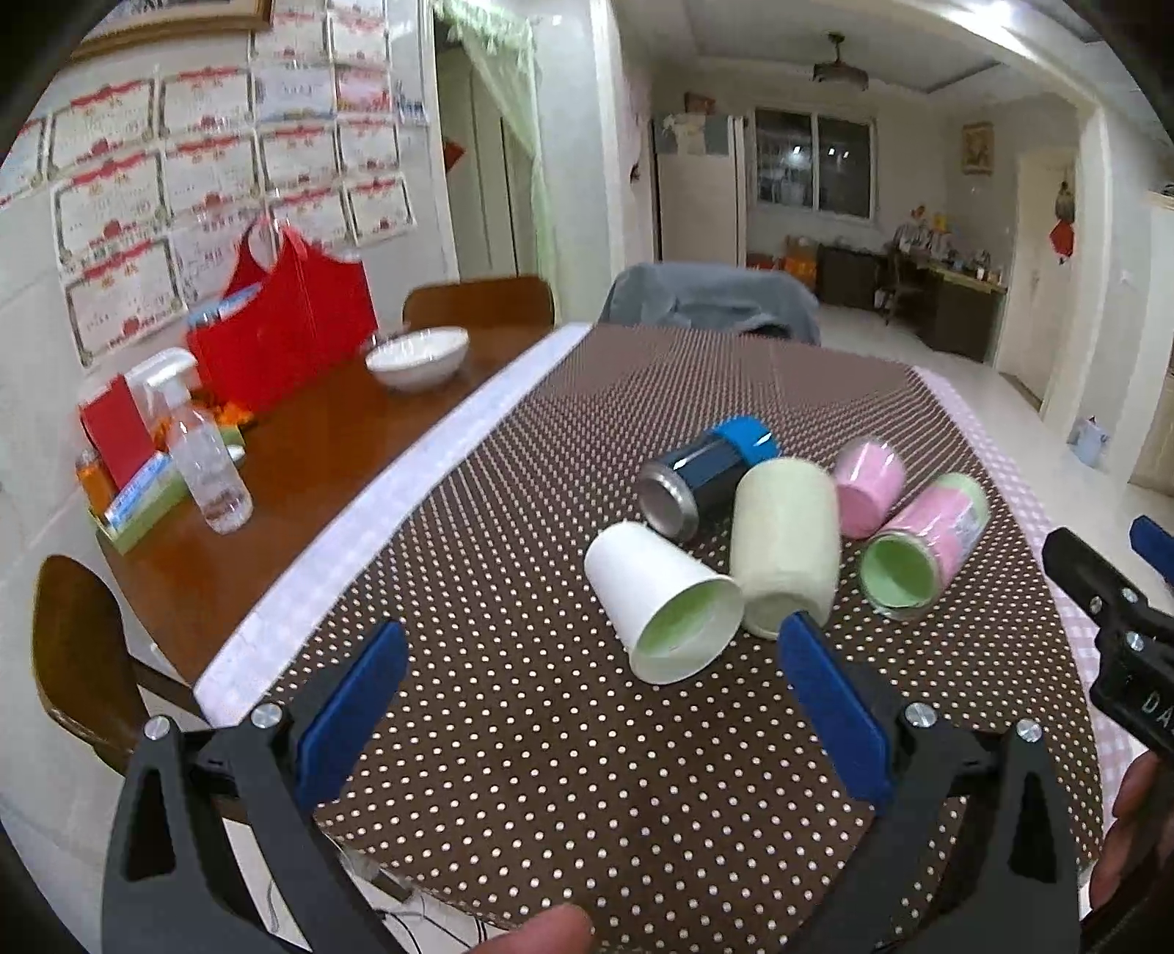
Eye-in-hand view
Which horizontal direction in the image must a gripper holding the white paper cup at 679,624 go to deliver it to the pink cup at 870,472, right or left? right
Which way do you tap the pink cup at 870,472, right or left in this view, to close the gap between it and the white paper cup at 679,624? left
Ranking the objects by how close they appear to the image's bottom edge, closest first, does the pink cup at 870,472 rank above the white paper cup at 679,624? no
